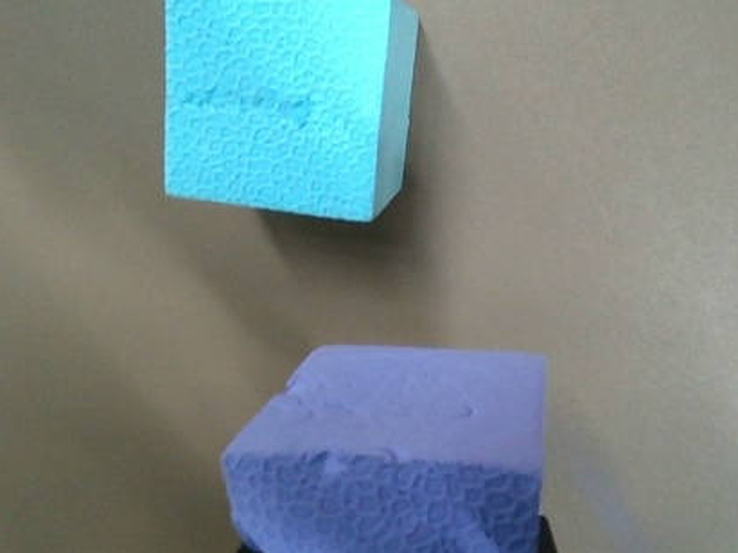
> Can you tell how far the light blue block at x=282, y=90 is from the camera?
The depth is 19.0cm.
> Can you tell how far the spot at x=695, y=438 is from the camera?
The depth is 25.4cm.
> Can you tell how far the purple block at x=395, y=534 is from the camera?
The depth is 12.5cm.
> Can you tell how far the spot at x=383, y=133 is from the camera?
The depth is 19.6cm.
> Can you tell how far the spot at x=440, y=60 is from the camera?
The depth is 23.8cm.
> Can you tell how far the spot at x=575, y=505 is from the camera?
The depth is 27.0cm.
